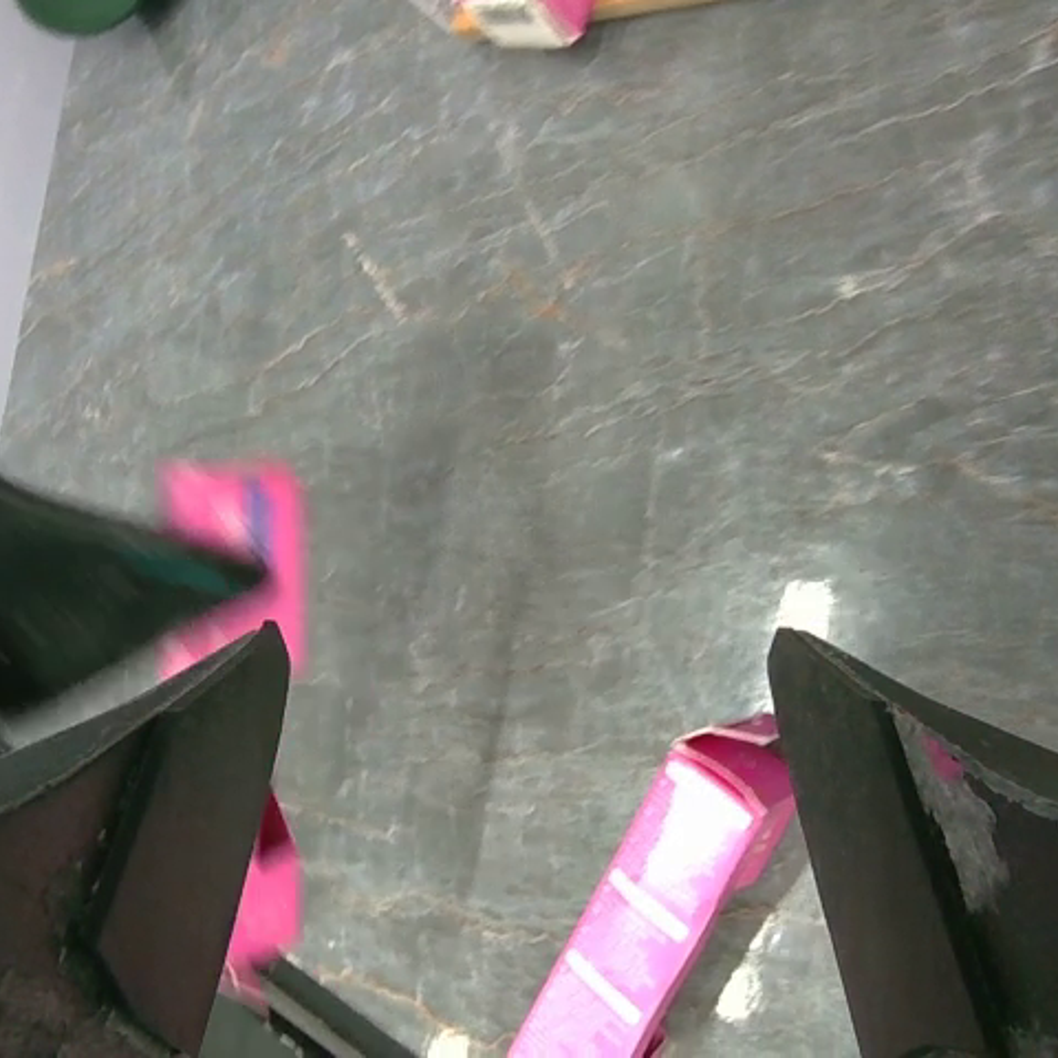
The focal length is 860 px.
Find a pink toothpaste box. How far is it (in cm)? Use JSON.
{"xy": [715, 814], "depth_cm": 23.2}
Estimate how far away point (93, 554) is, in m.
0.23
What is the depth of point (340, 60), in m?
0.43
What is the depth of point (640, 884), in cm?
24.3
